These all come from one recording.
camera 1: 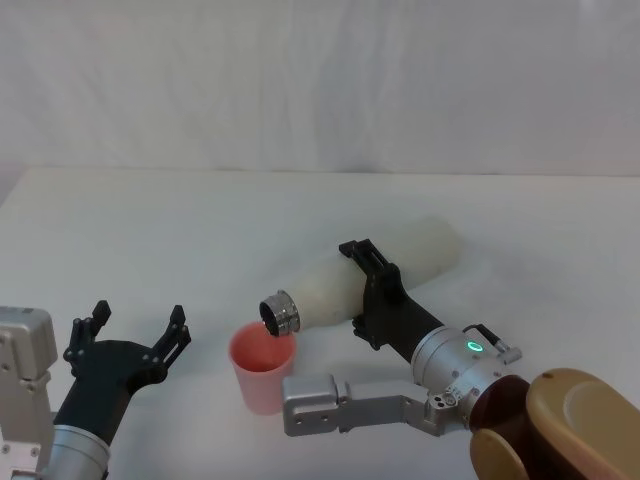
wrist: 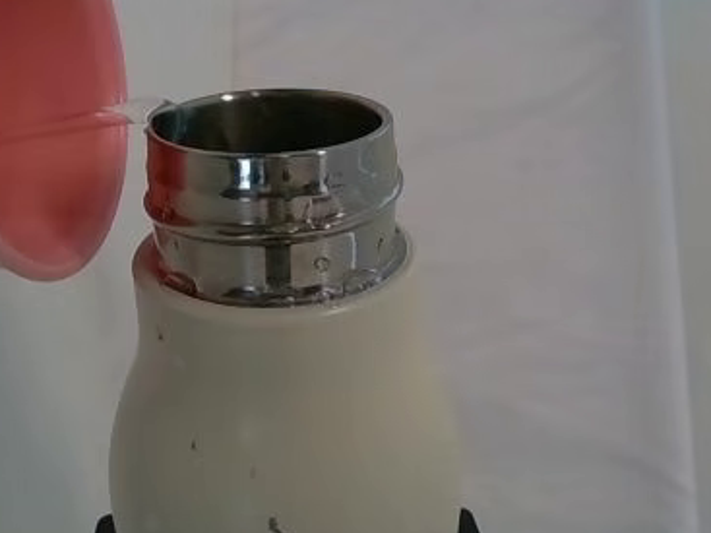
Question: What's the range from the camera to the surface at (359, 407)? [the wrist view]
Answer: Roughly 12.1 centimetres.

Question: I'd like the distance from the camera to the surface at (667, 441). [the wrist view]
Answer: Roughly 48.7 centimetres.

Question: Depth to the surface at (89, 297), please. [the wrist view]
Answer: Roughly 31.0 centimetres.

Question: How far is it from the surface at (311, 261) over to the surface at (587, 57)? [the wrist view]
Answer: Roughly 47.1 centimetres.

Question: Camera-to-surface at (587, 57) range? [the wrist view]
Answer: Roughly 53.5 centimetres.

